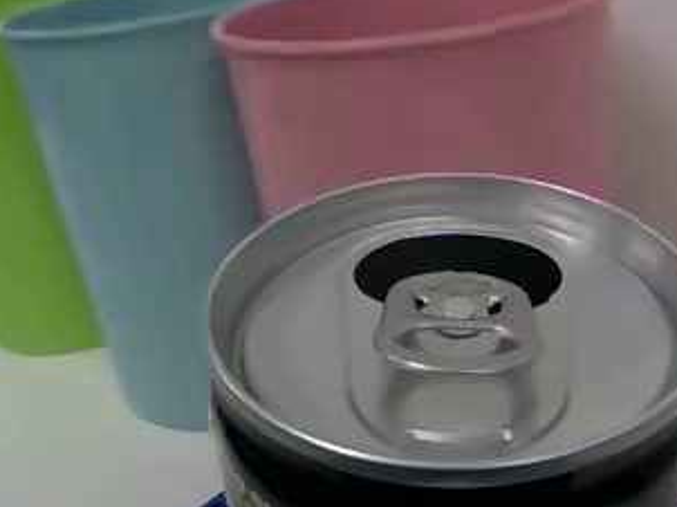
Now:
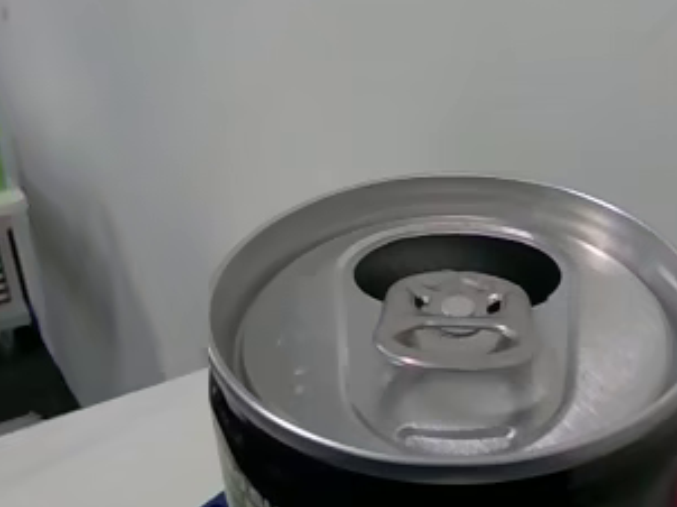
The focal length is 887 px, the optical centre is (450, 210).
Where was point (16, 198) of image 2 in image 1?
out of view
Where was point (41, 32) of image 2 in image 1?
out of view
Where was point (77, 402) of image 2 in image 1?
out of view
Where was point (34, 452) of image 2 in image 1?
out of view
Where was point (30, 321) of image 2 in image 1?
out of view
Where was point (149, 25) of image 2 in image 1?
out of view
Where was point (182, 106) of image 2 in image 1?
out of view
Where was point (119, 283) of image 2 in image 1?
out of view
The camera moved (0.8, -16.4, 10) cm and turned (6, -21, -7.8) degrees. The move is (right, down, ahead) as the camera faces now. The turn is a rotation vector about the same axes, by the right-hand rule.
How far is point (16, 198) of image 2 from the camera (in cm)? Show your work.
In image 1: out of view, so can't triangulate
Depth by eye: about 157.9 cm
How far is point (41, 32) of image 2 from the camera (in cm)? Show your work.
In image 1: out of view, so can't triangulate
Depth by eye: about 168.6 cm
